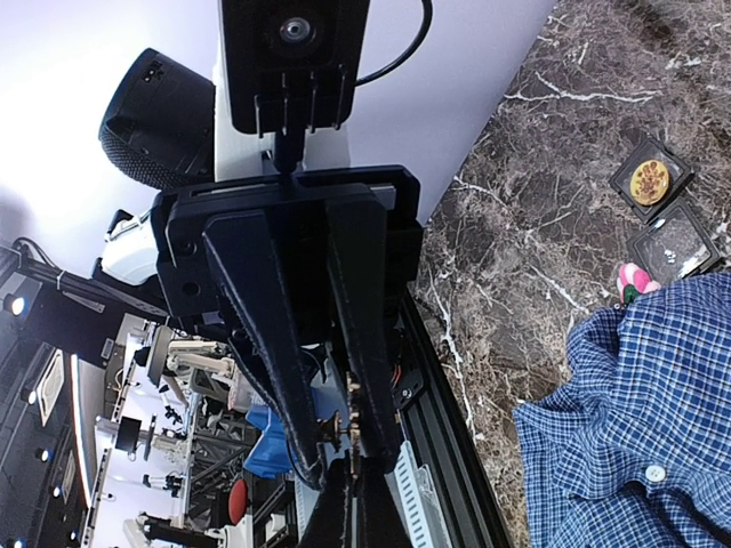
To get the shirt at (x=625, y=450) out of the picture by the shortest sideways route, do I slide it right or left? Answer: right
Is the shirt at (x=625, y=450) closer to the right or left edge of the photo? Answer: right
